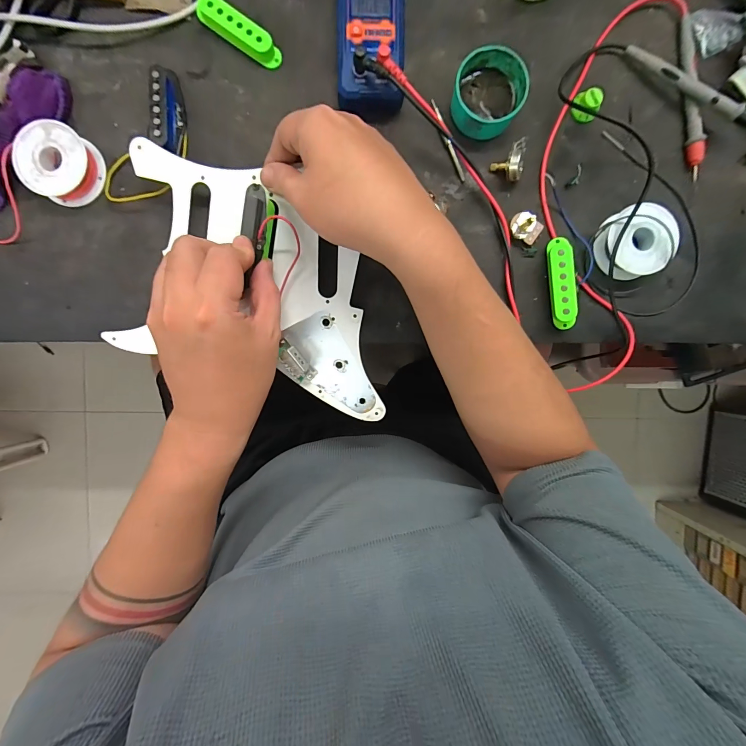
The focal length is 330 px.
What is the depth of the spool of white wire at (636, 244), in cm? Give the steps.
Endpoints: (593, 242), (679, 242)
Physical size ≈ 7.8 cm
Apparent size = 679 − 593 = 86 px
Distance = focal length × physical size / apparent size = 330 × 7.8 / 86 = 29.9 cm
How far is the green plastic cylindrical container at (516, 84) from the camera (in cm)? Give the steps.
Endpoints: (490, 44), (490, 140)
Physical size ≈ 8.4 cm
Apparent size = 140 − 44 = 96 px
Distance = focal length × physical size / apparent size = 330 × 8.4 / 96 = 28.9 cm
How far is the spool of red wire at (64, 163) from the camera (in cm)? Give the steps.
Endpoints: (11, 163), (104, 163)
Physical size ≈ 8.3 cm
Apparent size = 104 − 11 = 93 px
Distance = focal length × physical size / apparent size = 330 × 8.3 / 93 = 29.5 cm
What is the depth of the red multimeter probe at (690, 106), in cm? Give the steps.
Endpoints: (689, 11), (696, 180)
Physical size ≈ 15.2 cm
Apparent size = √((696 − 689)² + (180 − 11)²) = 169 px
Distance = focal length × physical size / apparent size = 330 × 15.2 / 169 = 29.7 cm
